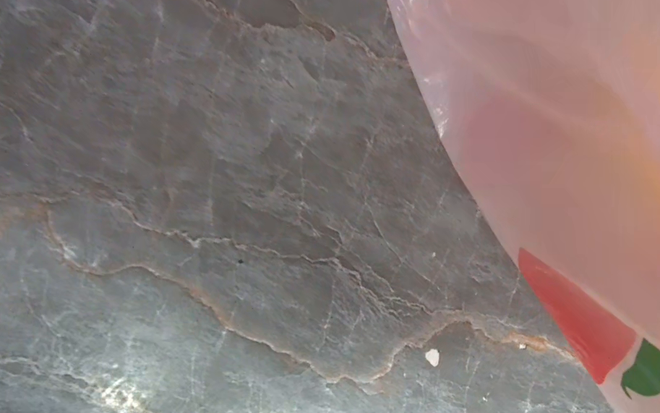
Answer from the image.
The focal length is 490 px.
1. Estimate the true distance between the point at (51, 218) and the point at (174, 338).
Approx. 0.055 metres
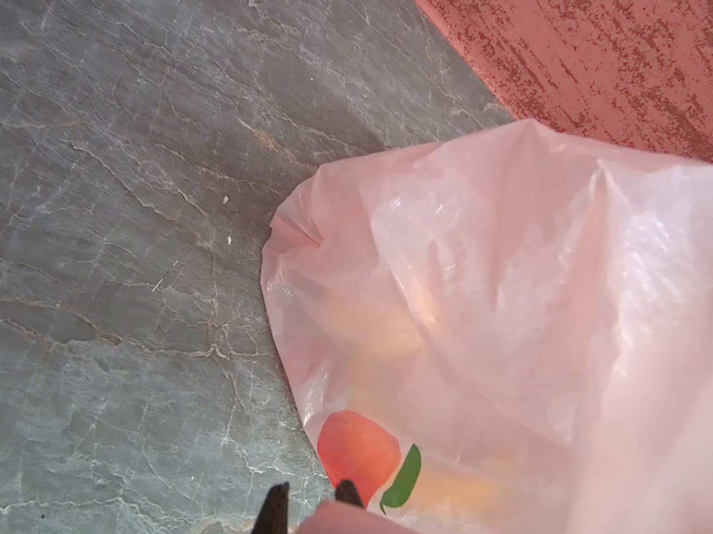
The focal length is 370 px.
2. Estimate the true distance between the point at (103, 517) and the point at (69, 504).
Approx. 0.018 metres
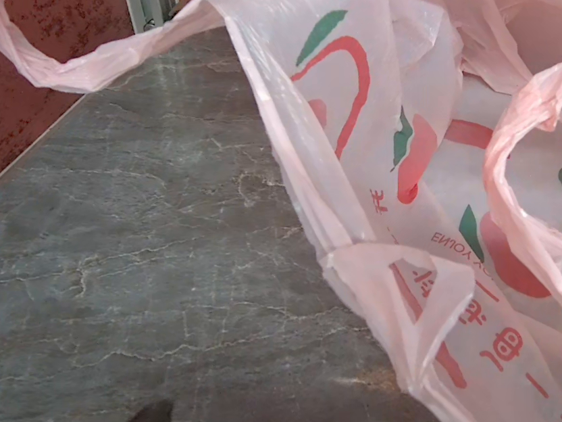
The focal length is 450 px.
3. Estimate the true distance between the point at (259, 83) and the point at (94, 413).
Approx. 0.143 metres
